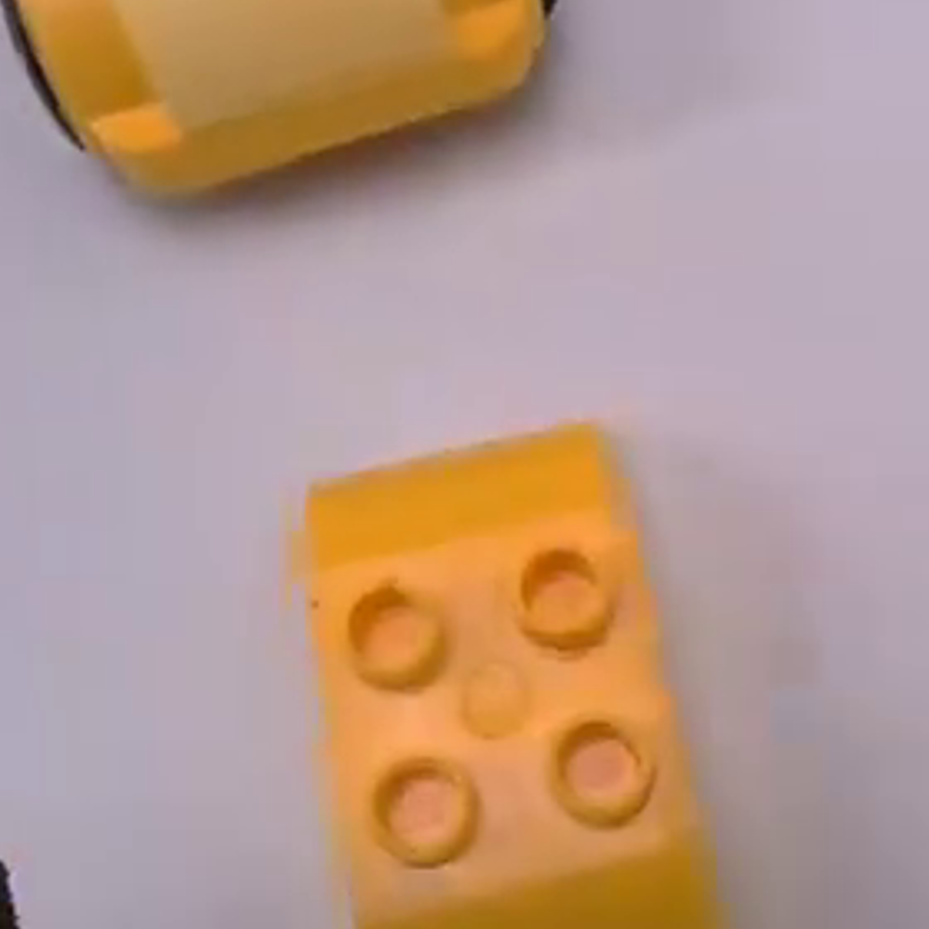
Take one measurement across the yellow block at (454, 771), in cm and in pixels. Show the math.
Physical span: about 3.1 cm
Endpoints: (331, 800), (675, 722)
Span in the image = sqrt((675 - 331)^2 + (800 - 722)^2) = 353 px
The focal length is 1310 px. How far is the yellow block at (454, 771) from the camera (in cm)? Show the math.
Distance = focal length * physical span / span in the image = 1310 * 3.1 / 353 = 11.5 cm
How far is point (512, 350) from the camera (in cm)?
15.6
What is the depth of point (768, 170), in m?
0.163
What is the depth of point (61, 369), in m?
0.158
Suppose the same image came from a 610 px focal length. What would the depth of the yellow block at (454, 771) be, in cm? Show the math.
Distance = focal length * physical span / span in the image = 610 * 3.1 / 353 = 5.4 cm
